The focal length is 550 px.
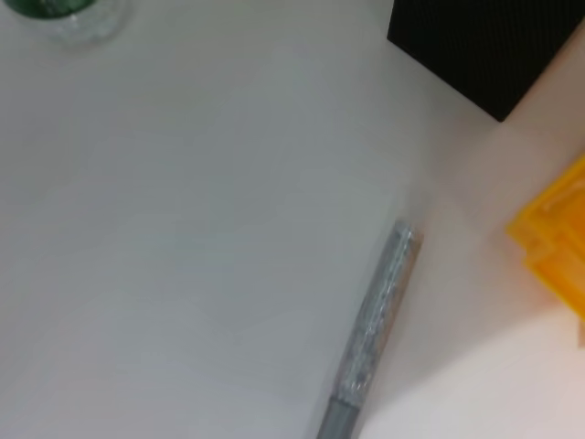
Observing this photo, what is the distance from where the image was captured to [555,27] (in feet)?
0.639

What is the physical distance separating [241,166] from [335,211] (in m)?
0.050

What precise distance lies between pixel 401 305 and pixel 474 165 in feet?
0.246

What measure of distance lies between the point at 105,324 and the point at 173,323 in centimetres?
3.0

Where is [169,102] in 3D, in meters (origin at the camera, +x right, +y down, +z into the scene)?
(-0.064, -0.059, 0.276)

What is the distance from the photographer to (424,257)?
0.252m

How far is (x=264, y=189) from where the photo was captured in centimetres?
26.3

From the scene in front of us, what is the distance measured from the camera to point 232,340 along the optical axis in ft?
0.807

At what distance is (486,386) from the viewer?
0.237 meters

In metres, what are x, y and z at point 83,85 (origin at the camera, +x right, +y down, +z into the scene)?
(-0.108, -0.068, 0.281)

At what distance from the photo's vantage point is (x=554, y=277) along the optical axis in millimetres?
225

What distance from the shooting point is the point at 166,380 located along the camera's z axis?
24.3 cm

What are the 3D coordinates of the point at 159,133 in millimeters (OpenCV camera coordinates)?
(-68, -43, 272)

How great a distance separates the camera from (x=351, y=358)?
0.242 meters

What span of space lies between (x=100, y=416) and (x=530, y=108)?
24.1 centimetres

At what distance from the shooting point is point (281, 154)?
0.267 metres

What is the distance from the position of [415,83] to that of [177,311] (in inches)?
6.19

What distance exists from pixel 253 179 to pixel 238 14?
9.0cm

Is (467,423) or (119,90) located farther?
(119,90)
